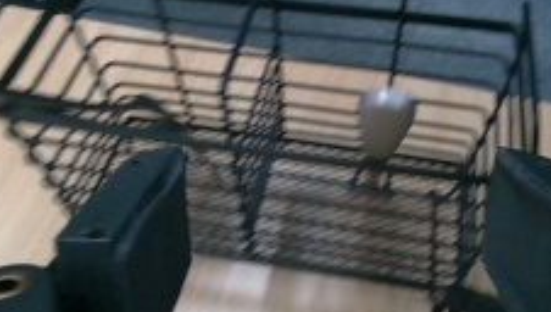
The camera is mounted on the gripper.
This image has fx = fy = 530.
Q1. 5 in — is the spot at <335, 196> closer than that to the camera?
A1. no

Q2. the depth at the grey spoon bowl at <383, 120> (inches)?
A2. 8.9 in

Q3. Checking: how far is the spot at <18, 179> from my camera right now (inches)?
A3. 13.6 in

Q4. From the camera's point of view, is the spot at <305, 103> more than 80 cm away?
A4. no

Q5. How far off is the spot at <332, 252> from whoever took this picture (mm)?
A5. 296 mm

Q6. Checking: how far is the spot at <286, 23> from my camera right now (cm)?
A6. 133.6 cm

